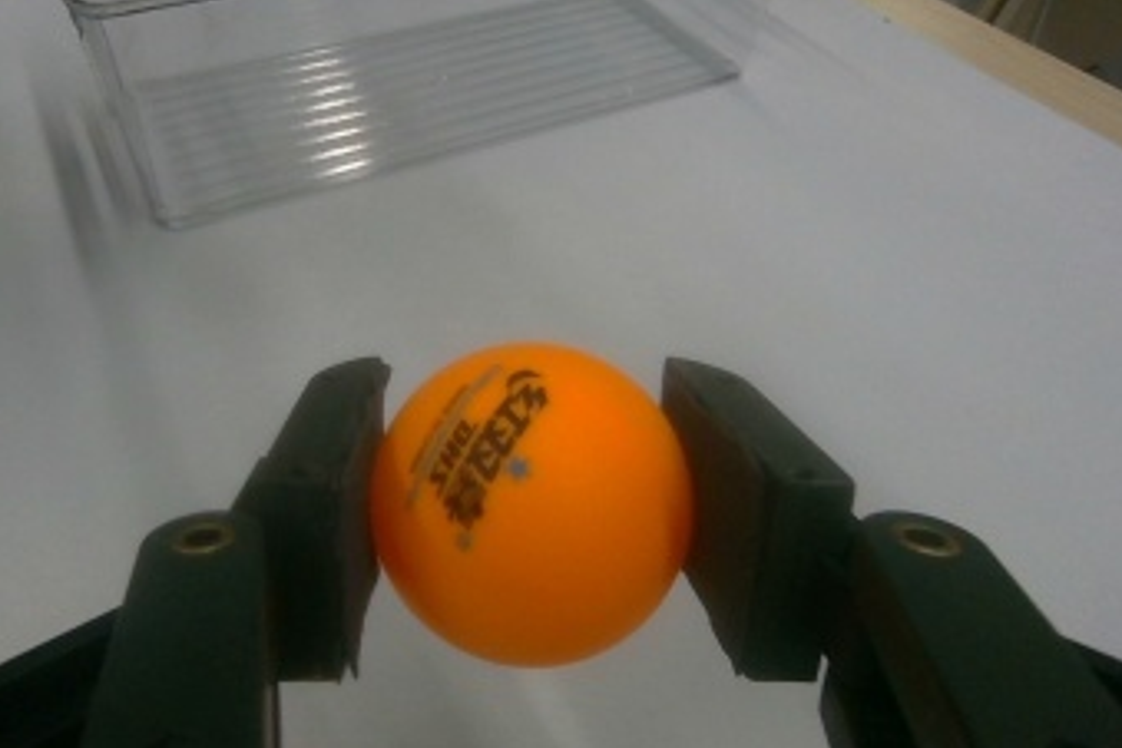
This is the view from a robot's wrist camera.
the orange ball at (531, 474) width across - 3.7 centimeters
camera range to the orange ball at (531, 474) - 7.4 centimeters
